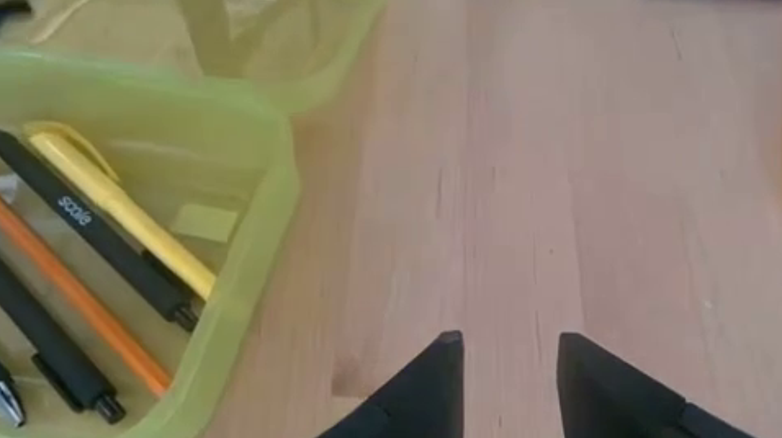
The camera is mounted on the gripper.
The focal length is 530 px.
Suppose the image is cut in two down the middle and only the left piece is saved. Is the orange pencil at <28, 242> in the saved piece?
Yes

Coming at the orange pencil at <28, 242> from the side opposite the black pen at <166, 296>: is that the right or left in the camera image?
Left

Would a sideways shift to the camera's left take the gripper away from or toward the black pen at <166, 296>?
Toward

